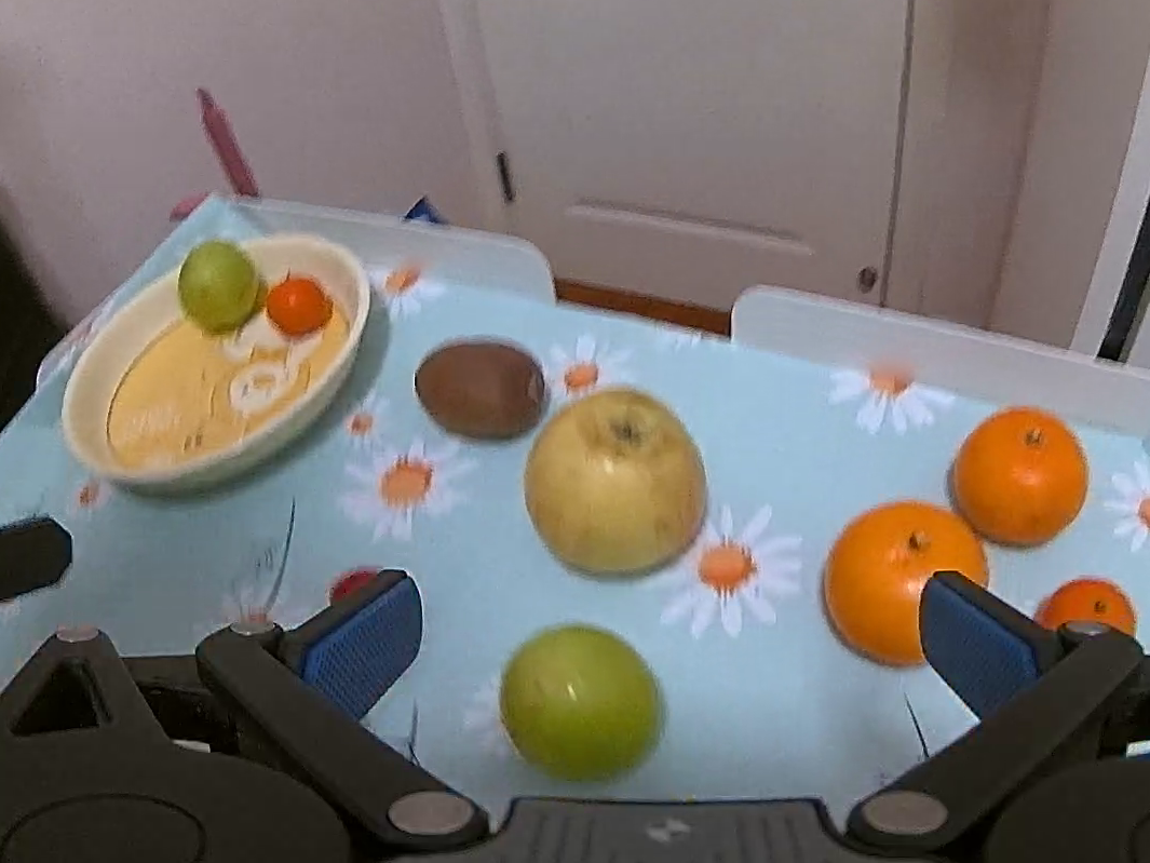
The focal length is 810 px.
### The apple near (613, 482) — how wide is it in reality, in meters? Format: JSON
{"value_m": 0.069}

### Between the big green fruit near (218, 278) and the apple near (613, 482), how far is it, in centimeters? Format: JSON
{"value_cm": 29.7}

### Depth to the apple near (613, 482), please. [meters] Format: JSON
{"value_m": 0.290}

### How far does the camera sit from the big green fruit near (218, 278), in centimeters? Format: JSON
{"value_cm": 42.4}

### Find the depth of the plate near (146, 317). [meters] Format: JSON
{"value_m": 0.443}

